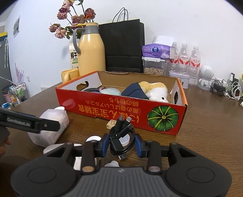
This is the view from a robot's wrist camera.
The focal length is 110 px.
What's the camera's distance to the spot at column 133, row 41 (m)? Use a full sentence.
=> As far as I can tell, the spot at column 133, row 41 is 0.480 metres from the camera.
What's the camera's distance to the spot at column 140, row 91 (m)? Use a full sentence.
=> As far as I can tell, the spot at column 140, row 91 is 0.269 metres from the camera.
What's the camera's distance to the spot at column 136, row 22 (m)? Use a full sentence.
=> As far as I can tell, the spot at column 136, row 22 is 0.420 metres from the camera.
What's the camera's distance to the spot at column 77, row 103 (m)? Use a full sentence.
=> As far as I can tell, the spot at column 77, row 103 is 0.267 metres from the camera.
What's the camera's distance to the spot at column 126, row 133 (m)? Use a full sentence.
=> As far as I can tell, the spot at column 126, row 133 is 0.147 metres from the camera.
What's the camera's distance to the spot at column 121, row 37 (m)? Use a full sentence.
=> As far as I can tell, the spot at column 121, row 37 is 0.495 metres from the camera.
